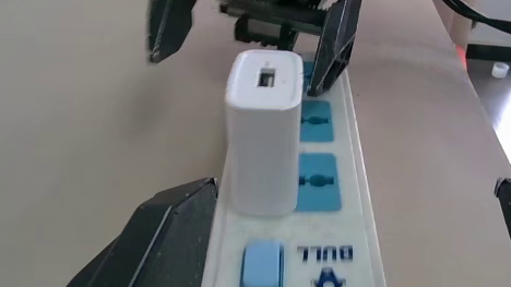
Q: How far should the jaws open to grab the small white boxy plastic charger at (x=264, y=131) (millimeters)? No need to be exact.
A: 23 millimeters
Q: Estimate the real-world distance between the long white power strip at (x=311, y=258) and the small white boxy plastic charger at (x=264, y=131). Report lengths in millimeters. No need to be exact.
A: 45 millimeters
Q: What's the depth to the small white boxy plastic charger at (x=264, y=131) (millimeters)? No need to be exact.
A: 133 millimeters
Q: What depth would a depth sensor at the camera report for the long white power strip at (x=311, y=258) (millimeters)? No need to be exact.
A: 142 millimeters
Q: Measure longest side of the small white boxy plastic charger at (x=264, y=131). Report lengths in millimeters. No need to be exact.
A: 59 millimeters
